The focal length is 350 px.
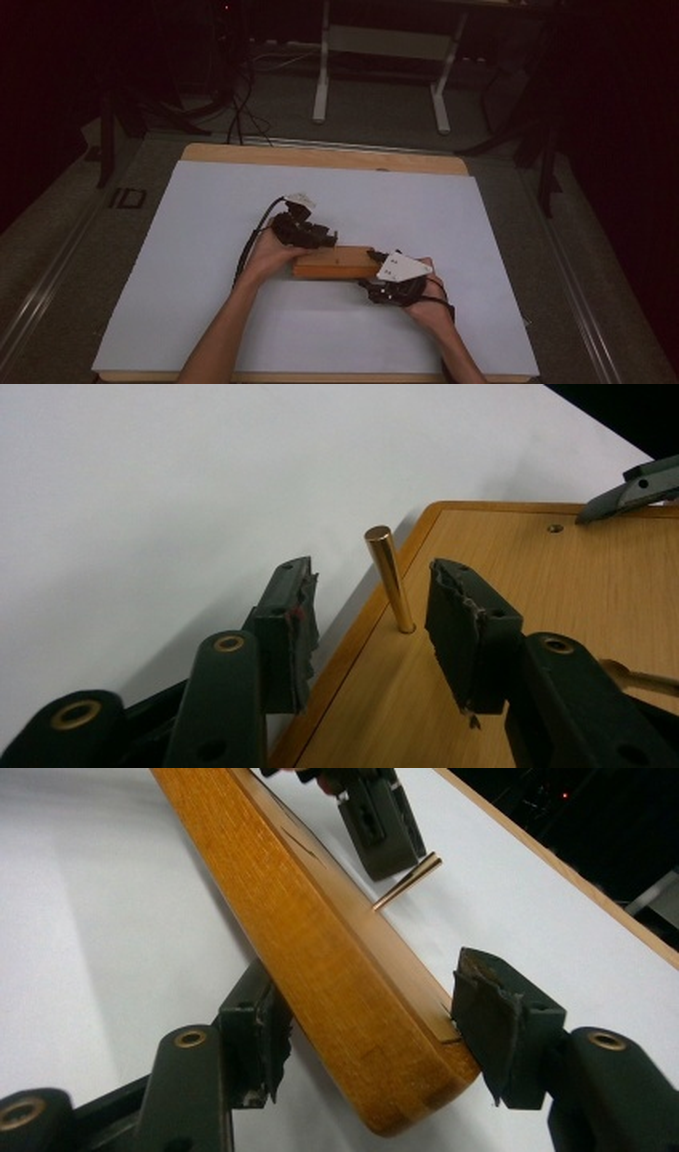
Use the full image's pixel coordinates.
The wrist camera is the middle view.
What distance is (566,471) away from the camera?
293 mm

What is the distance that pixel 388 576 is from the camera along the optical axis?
103 mm

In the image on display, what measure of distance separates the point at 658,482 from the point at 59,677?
0.210 metres

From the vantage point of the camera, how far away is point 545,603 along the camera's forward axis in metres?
0.119

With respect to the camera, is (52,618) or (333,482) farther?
(333,482)

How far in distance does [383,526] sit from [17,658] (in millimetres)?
118

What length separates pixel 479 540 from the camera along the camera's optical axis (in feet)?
0.522

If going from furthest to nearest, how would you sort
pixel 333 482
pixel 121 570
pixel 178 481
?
pixel 333 482 > pixel 178 481 > pixel 121 570

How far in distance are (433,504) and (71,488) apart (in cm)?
16.7

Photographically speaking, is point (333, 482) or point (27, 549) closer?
point (27, 549)

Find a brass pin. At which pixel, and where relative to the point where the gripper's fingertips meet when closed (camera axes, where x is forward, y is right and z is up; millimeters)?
(388, 576), offset (-10, 4, 6)

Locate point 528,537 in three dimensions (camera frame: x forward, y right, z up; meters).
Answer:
(0.152, 0.085, 0.017)

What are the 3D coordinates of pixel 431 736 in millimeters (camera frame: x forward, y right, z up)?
(96, 26, -45)

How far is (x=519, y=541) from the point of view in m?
0.151

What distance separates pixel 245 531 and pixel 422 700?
10.2cm

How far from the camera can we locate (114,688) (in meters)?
0.110

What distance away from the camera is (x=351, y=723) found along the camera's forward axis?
0.108m

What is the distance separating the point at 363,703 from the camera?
0.113 metres
